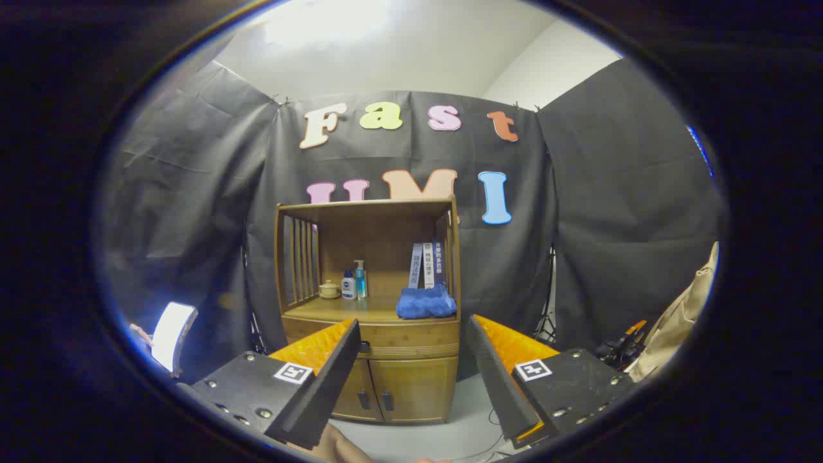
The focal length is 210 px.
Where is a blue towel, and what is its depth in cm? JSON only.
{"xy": [421, 303], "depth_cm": 58.1}
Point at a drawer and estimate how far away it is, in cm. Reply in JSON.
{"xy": [409, 339], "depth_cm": 53.7}
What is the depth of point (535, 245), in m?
1.015
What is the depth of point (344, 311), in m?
0.638
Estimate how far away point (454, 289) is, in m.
0.618
